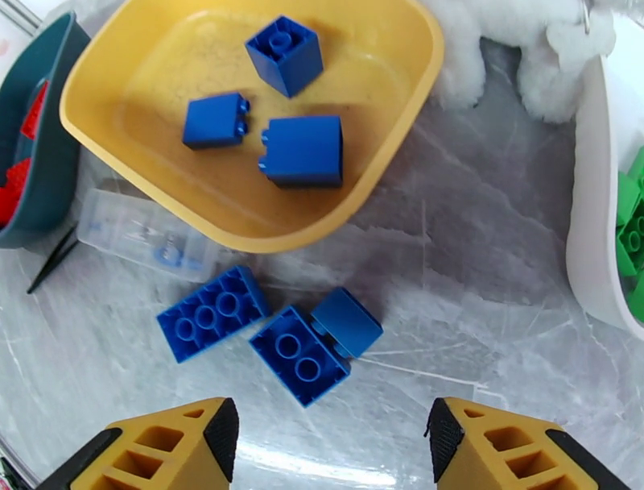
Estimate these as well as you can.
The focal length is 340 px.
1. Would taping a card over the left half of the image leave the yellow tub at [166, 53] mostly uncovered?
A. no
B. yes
A
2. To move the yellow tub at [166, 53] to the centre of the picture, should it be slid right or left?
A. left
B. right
B
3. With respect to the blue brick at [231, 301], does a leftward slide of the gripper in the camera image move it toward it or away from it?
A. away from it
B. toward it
B
